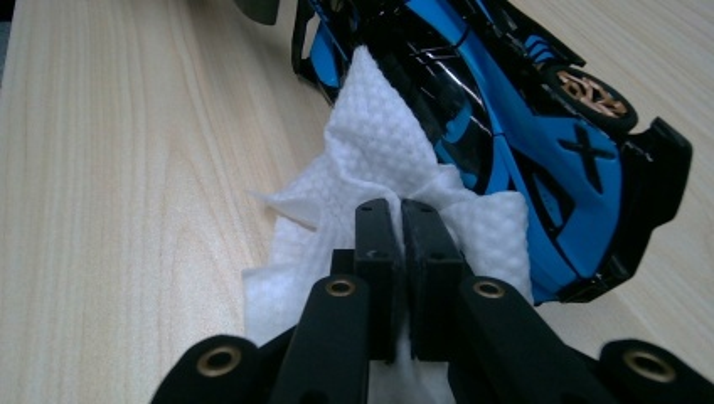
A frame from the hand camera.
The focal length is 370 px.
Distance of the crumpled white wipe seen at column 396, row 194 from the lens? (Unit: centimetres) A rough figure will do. The crumpled white wipe seen at column 396, row 194 sits about 11 cm away.
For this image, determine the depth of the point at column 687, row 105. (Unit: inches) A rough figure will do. Close to 7 in.
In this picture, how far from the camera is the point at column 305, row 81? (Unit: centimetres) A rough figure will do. 17 cm from the camera.
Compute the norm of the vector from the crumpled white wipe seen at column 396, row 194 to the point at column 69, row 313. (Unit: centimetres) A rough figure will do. It's about 11 cm.
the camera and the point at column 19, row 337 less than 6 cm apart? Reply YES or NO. NO
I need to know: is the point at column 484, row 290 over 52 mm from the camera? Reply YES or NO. YES
